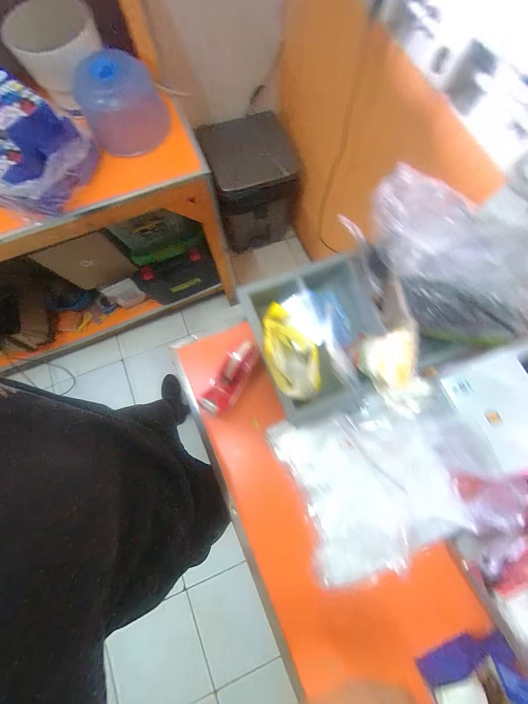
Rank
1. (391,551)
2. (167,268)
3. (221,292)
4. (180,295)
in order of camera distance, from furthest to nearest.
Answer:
(221,292)
(180,295)
(167,268)
(391,551)

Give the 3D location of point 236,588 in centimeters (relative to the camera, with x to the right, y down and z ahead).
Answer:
(-11.5, 100.3, 104.5)

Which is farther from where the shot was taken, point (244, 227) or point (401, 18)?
point (244, 227)

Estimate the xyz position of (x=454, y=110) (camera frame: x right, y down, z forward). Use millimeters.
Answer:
(384, -486, 497)

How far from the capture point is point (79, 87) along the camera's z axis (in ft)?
1.789

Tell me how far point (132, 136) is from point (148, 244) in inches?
15.28

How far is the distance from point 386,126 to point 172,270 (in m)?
0.878

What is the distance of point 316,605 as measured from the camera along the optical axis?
0.581 metres

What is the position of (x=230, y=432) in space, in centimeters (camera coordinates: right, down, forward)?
(-6.9, 16.7, 51.1)

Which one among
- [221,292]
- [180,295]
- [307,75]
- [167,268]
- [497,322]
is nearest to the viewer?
[497,322]

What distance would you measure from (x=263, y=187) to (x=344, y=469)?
3.653ft

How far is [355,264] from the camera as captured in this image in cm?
46.8

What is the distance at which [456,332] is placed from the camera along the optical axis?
41.3 cm

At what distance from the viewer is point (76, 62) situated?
1.709ft

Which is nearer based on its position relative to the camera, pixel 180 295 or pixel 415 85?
pixel 415 85

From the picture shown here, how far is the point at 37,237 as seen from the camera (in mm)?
623

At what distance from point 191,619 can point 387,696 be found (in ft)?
3.393

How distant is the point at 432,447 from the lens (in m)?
0.434

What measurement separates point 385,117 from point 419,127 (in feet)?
0.269

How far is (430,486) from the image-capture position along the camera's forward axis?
17.41 inches

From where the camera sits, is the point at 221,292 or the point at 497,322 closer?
the point at 497,322

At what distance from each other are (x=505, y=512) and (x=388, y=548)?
192mm

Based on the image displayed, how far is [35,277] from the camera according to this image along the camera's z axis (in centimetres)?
97.4
